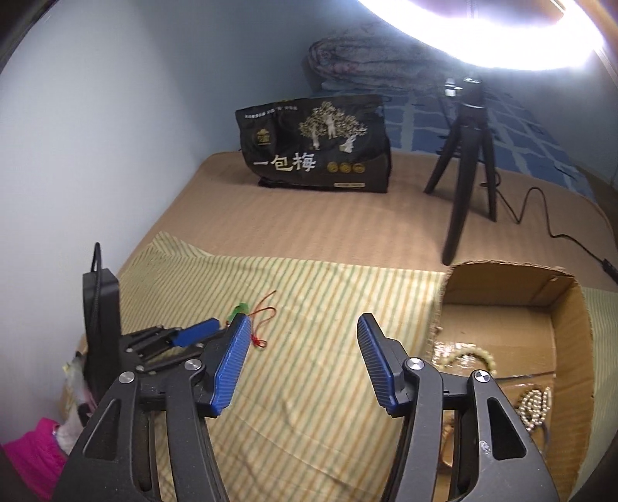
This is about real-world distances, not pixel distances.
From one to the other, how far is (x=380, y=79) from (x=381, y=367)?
1000 mm

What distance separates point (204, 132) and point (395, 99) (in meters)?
0.612

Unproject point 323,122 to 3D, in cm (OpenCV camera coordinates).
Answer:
(2.7, -17.8, 28.1)

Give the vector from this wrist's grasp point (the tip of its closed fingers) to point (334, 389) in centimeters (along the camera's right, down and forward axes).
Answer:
(2.6, 8.1, 5.6)

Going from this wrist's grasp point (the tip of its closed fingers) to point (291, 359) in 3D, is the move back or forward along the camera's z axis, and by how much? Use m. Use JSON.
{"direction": "forward", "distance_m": 0.083}

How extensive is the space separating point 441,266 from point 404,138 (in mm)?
348

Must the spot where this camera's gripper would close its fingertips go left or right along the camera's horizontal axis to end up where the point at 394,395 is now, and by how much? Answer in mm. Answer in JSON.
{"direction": "right", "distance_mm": 29}

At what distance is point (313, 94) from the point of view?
2.830 feet

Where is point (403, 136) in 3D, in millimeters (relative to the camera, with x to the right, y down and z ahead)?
(223, -268, 450)

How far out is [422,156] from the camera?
369 mm

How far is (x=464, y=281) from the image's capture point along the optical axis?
0.172 metres

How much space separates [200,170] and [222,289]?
0.374 m

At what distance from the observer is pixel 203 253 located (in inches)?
13.05

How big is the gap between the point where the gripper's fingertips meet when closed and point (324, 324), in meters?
0.105

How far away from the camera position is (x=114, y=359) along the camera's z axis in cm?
11.2

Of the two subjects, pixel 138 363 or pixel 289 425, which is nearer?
pixel 138 363

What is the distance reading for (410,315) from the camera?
20.8 cm

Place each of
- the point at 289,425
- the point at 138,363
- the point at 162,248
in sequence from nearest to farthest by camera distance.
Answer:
the point at 138,363 < the point at 289,425 < the point at 162,248

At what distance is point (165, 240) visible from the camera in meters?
0.377

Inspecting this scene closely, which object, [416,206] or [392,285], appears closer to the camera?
[392,285]

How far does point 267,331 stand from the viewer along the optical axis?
0.237m

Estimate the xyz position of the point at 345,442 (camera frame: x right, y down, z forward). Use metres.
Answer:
(0.035, 0.155, 0.152)

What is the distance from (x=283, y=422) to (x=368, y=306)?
13.8 cm

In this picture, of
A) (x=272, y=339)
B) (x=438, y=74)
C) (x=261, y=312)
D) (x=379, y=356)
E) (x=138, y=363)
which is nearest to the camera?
(x=379, y=356)

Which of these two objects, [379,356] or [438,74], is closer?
[379,356]

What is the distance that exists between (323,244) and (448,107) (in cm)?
67.6

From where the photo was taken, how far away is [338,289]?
0.812ft
